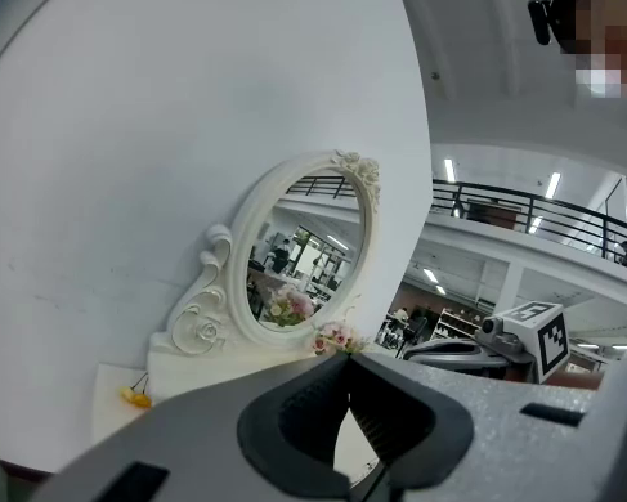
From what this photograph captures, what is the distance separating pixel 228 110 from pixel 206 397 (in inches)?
20.20

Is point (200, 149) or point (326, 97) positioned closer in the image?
point (200, 149)

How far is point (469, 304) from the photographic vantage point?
13.578 feet

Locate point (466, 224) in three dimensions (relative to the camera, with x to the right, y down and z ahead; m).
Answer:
(2.164, -0.407, 2.259)

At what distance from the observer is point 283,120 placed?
1.516ft

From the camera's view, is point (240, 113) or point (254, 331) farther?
point (254, 331)

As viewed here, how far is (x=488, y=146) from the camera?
2383mm

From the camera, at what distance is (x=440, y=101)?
2634 mm

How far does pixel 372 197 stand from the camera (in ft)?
2.157

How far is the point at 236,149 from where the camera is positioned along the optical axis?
42.1 centimetres

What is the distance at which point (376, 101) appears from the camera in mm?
630

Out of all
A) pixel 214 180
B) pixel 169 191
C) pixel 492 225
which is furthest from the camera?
pixel 492 225

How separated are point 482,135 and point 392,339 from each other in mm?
5838

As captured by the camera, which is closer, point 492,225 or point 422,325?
point 492,225

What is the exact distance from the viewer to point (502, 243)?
74.19 inches

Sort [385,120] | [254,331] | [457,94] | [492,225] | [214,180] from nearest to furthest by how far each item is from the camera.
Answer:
[214,180]
[254,331]
[385,120]
[492,225]
[457,94]

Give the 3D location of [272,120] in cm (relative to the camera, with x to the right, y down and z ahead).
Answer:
(-11.1, -32.9, 44.6)

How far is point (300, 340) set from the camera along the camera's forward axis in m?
0.621

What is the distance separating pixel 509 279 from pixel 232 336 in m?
3.066

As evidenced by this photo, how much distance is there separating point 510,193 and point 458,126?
5.052 ft

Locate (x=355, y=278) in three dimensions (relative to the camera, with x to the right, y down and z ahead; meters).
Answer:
(0.166, 0.109, 0.746)

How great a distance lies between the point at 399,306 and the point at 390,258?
5.663m

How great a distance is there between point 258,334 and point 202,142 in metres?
0.492
